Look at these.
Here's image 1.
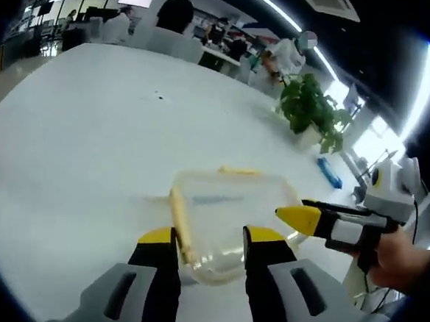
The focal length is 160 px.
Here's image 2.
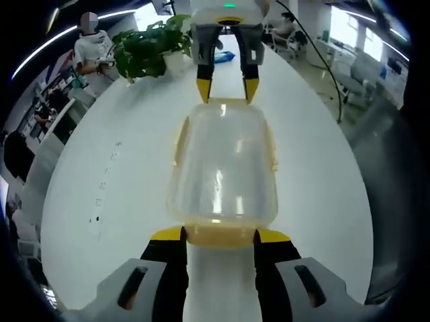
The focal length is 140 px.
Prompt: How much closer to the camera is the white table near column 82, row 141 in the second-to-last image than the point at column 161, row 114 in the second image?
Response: 7.4 inches

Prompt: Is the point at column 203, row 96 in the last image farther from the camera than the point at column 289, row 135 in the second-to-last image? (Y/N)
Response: N

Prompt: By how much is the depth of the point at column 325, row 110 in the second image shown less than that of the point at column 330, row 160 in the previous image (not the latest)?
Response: 21.6 inches

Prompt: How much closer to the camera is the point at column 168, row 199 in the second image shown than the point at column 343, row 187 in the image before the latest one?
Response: 16.9 inches

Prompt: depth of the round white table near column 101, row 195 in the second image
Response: 9.6 inches

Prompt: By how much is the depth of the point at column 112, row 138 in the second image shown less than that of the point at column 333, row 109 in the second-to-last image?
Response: 5.3 inches

